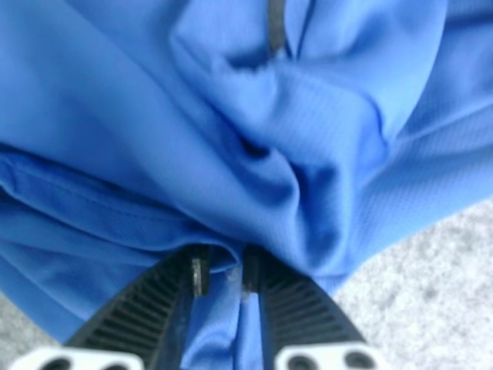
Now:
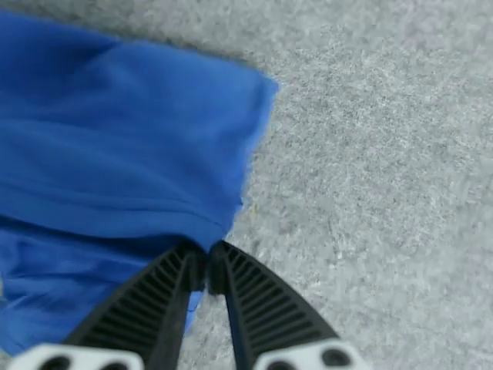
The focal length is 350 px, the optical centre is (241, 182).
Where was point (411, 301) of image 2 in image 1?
out of view
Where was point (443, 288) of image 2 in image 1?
out of view
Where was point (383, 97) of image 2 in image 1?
out of view
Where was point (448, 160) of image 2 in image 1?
out of view
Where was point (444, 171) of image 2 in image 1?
out of view
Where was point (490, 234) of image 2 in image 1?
out of view
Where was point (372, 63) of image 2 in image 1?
out of view
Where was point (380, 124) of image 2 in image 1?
out of view
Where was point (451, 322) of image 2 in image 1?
out of view
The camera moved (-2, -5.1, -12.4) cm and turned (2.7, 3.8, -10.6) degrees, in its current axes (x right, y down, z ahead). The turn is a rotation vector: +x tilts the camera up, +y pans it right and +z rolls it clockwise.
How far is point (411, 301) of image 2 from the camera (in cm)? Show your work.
Same point in image 1: out of view, so can't triangulate
Depth ≈ 27.0 cm
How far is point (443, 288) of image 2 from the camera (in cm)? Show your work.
Same point in image 1: out of view, so can't triangulate
Depth ≈ 27.0 cm
